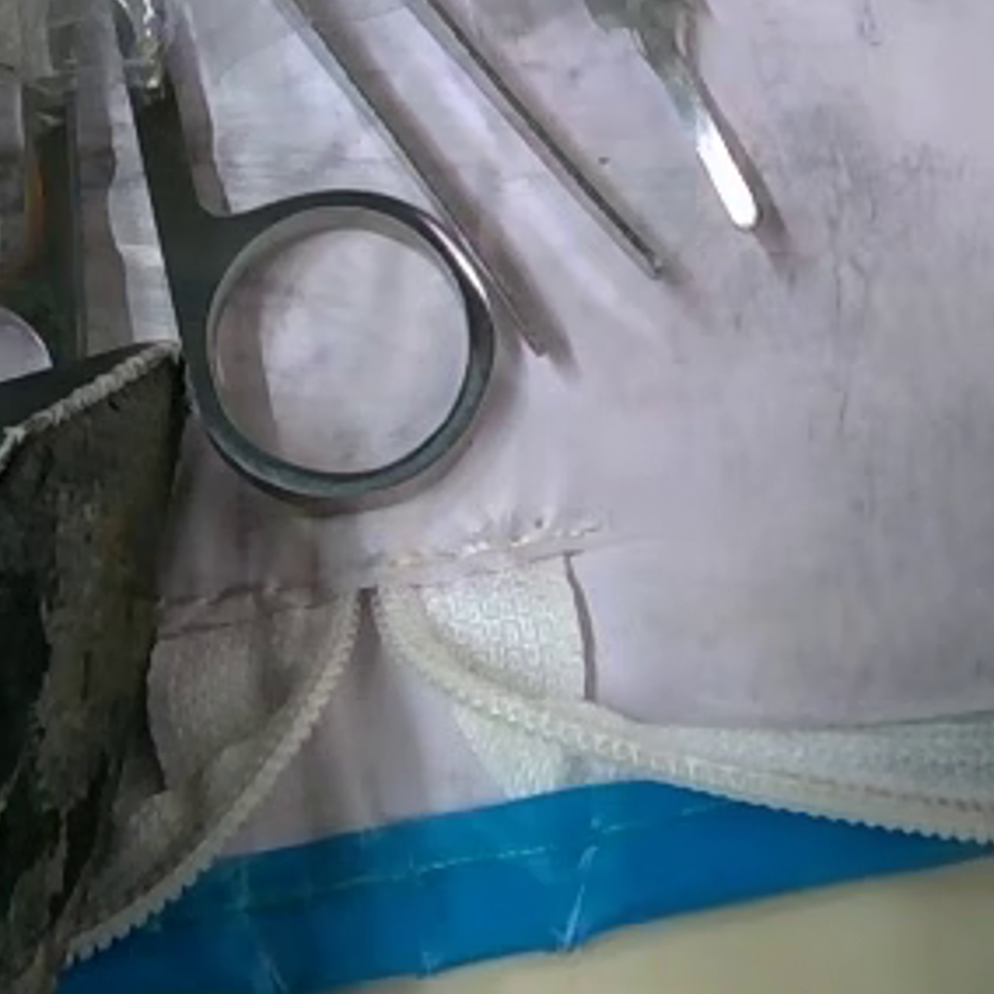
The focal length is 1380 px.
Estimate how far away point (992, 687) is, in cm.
8.1
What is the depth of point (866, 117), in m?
0.104
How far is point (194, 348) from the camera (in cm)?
9.4
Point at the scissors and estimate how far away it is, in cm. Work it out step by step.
Position in the image: (215, 253)
Opposite edges: (173, 295), (455, 238)
Size in the image = sqrt((455 - 173)^2 + (295 - 238)^2) = 288 px
True size ≈ 2.0 cm
Distance from the camera = focal length * true size / size in the image = 1380 * 2.0 / 288 = 9.6 cm
